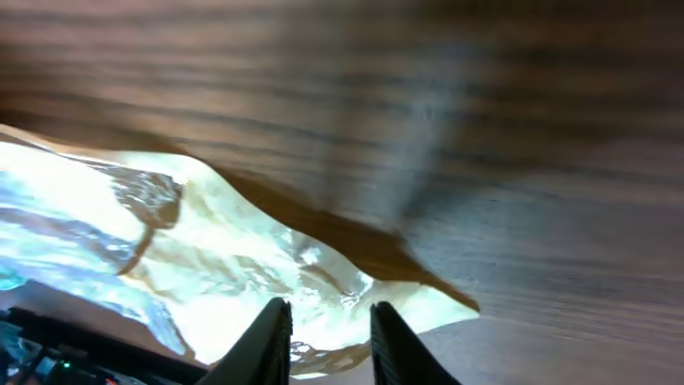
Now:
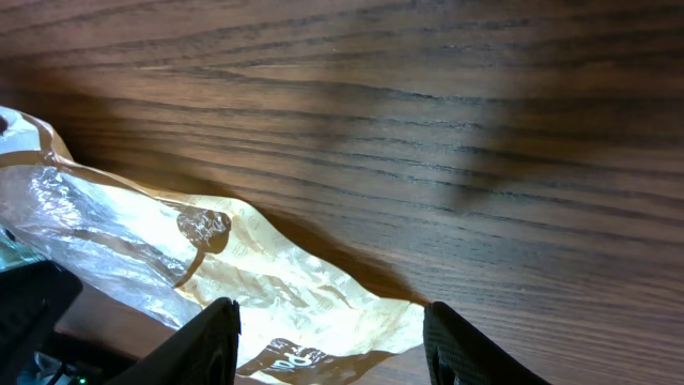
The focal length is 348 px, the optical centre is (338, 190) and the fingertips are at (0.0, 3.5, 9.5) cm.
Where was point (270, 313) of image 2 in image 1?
[243, 302]
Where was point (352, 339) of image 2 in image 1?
[347, 330]
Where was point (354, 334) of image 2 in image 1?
[349, 324]
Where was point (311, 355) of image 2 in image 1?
[299, 350]
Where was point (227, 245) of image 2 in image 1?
[180, 218]
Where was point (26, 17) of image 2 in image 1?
out of view
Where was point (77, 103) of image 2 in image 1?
out of view
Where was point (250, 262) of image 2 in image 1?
[212, 239]
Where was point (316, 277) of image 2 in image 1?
[297, 255]
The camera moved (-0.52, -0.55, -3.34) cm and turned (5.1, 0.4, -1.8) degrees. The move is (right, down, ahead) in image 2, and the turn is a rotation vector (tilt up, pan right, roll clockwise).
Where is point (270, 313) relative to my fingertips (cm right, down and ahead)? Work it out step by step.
Match in image 1: (243, 302)
Lens distortion: small
Corrected for the turn = (243, 302) rotated by (-5.1, -0.4, 1.8) degrees = (233, 334)
Shift in x = 233 - 270 = -37 px
Pixels from centre = 233 - 338 = -105 px
Depth = (focal length × move right - pixels from centre × move ahead) / shift = (348 × (-0.52) - (-105) × (-3.34)) / (-37) = (-180.96 - 350.7) / (-37) = -531.66 / (-37) = 14.4 cm
Right of the camera = (x - centre x) × depth / focal length = (270 - 338) × 14.4 / 348 = -2.8 cm
Down from the camera = (y - centre y) × depth / focal length = (313 - 190) × 14.4 / 348 = 5.1 cm
From the fingertips = (right, down, depth) - fingertips = (-2.8, 5.1, 14.4) - (0.0, 3.5, 9.5) = (-2.8, 1.6, 4.9) cm
Is that point where the fingertips would close? no
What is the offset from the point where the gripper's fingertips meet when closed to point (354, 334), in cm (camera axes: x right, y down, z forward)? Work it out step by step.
Match in image 1: (349, 324)
Lens distortion: small
Corrected for the turn = (349, 324) rotated by (-5.1, -0.4, 1.8) degrees = (342, 361)
Shift in y = 361 - 334 = 27 px
Pixels from centre = 361 - 190 = 171 px
Depth = (focal length × move down - pixels from centre × move ahead) / shift = (348 × (-0.55) - 171 × (-3.34)) / 27 = (-191.4 - (-571.14)) / 27 = 379.74 / 27 = 14.1 cm
Right of the camera = (x - centre x) × depth / focal length = (354 - 338) × 14.1 / 348 = 0.6 cm
Down from the camera = (y - centre y) × depth / focal length = (334 - 190) × 14.1 / 348 = 5.8 cm
From the fingertips = (right, down, depth) - fingertips = (0.6, 5.8, 14.1) - (0.0, 3.5, 9.5) = (0.6, 2.3, 4.6) cm
Is that point where the fingertips would close? no
